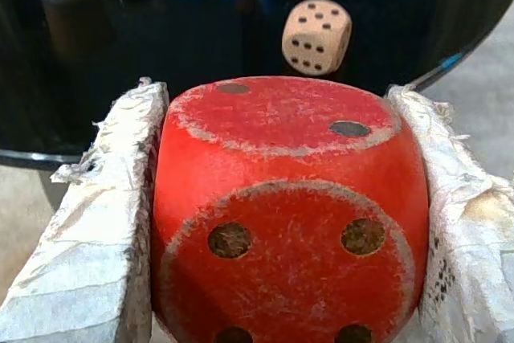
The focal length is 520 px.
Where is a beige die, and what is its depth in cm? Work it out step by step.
Location: (317, 29)
Opposite edges: (285, 26), (347, 47)
Size in pixels = √((347 - 285)² + (47 - 26)²) = 65 px
Real size ≈ 5.6 cm
Distance = focal length · real size / size in pixels = 520 · 5.6 / 65 = 44.8 cm
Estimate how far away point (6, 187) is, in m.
0.944
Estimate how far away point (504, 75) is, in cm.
106.2
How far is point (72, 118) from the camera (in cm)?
45.3
